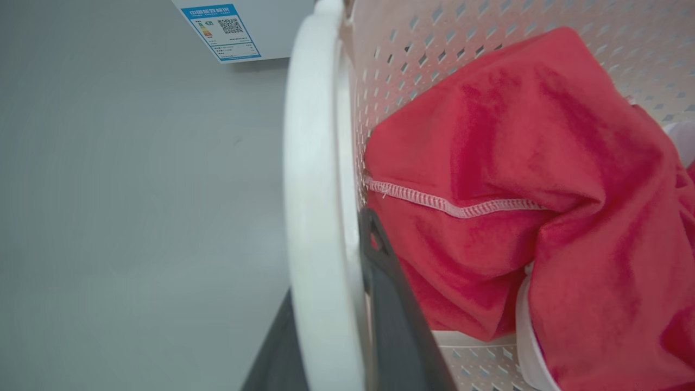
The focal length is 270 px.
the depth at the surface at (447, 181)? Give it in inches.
Roughly 5.6 inches

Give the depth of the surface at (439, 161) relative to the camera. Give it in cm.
Roughly 14.0 centimeters

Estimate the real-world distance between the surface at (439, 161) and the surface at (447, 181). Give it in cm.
Roughly 1.2 centimeters

